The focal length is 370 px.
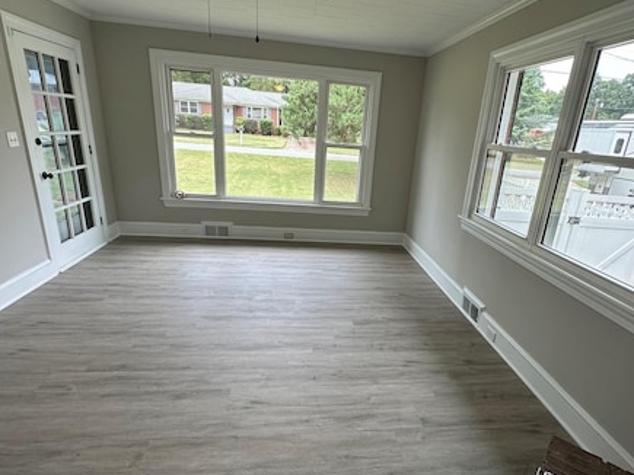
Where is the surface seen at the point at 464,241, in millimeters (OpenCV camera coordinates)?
(1459, 45, 3519)

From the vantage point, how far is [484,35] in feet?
10.9

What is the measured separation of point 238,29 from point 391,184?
2616mm

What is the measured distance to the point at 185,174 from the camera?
506 centimetres

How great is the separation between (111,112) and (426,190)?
12.8 ft

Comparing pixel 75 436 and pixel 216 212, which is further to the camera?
pixel 216 212

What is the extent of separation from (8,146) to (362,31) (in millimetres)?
3390

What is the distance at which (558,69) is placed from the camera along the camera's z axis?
2.48 metres

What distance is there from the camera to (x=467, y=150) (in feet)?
11.8

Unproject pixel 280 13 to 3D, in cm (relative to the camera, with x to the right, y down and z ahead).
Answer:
(-32, -210, 370)

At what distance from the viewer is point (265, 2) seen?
11.1ft

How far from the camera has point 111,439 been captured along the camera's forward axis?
1.90m

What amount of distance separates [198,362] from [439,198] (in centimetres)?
306

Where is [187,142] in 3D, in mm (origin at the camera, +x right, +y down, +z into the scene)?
(-1616, -1187, 4951)

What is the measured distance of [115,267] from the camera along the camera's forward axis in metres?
4.08

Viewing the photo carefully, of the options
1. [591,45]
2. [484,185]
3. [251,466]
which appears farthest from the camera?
[484,185]

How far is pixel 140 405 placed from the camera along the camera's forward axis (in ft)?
6.99

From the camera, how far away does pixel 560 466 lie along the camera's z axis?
1.33 m

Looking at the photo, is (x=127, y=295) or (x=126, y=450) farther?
(x=127, y=295)

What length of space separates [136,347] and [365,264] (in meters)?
2.68

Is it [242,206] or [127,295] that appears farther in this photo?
[242,206]

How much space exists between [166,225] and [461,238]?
3.76m

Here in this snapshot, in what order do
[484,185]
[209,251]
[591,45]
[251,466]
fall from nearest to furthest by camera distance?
[251,466] < [591,45] < [484,185] < [209,251]
